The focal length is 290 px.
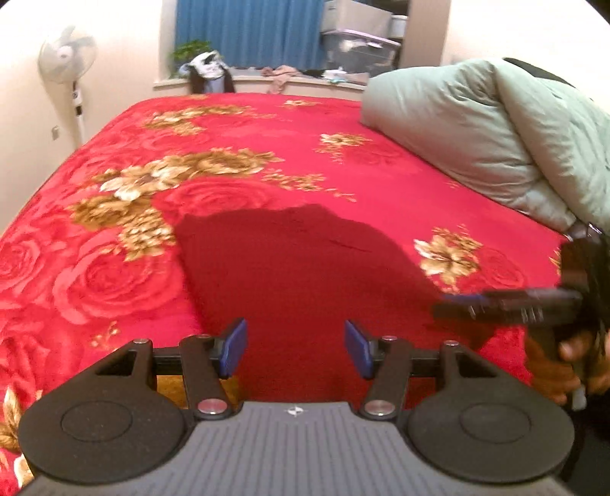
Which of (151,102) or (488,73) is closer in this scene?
(488,73)

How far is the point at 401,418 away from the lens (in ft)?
0.19

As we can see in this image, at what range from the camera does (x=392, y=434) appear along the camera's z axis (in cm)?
5.0

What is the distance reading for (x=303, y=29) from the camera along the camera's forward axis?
2.07 metres

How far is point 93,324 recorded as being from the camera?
30.1 centimetres

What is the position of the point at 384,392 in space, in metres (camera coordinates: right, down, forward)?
(0.023, 0.036, 0.066)

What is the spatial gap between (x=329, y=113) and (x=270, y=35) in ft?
5.30

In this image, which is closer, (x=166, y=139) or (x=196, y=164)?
(x=196, y=164)

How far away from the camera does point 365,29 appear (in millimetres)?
1864

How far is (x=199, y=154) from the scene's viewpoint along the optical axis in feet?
2.39

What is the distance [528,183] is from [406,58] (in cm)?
181.2

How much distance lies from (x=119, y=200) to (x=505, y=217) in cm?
104.4

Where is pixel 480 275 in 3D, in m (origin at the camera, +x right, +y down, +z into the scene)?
(0.358, 0.040, 0.472)

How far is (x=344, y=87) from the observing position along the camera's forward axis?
6.447 ft

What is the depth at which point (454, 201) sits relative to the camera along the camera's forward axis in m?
0.71

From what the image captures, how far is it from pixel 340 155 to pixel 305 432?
0.86 m

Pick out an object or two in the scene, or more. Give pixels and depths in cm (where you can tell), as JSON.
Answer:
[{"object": "dark red knitted garment", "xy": [302, 268]}, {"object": "pale green duvet", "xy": [495, 125], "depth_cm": 66.8}, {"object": "red floral blanket", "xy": [235, 125], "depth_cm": 95.8}]

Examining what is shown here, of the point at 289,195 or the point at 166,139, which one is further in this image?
the point at 166,139
